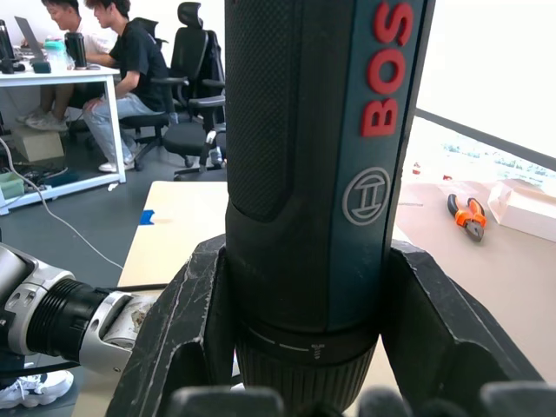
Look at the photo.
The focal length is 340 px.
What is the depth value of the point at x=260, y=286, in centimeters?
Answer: 7.0 centimeters.
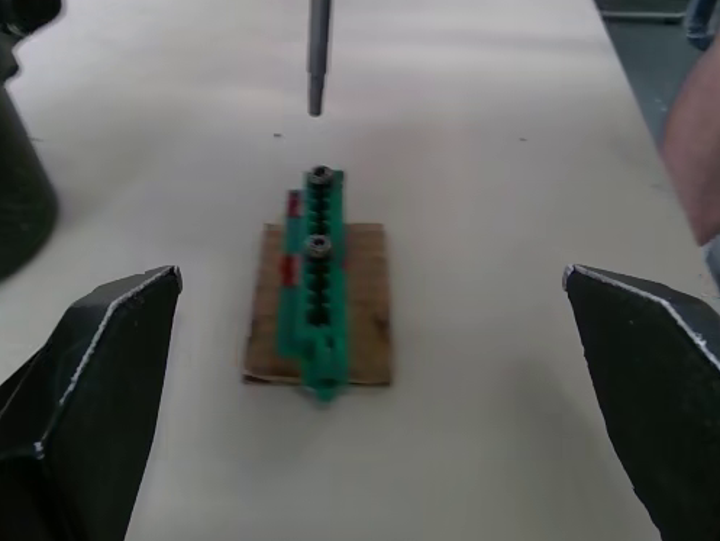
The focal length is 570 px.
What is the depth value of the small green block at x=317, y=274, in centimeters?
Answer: 10.4 centimeters.
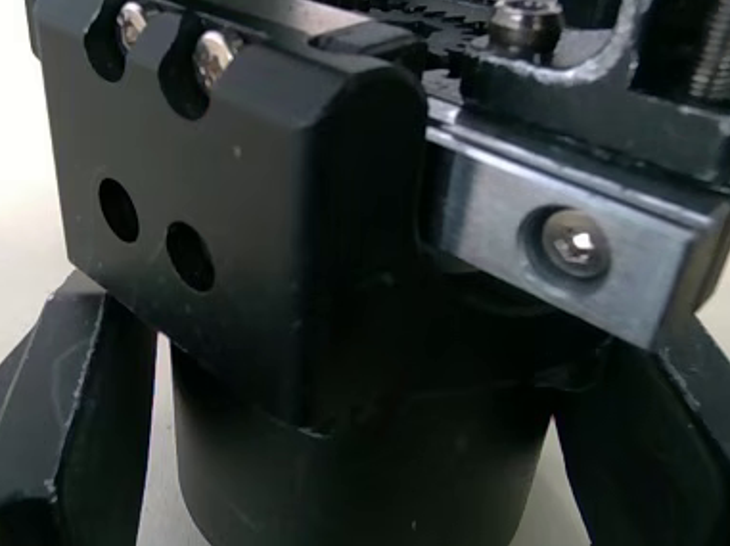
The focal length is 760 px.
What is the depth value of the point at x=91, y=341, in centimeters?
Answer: 6.9 centimeters.
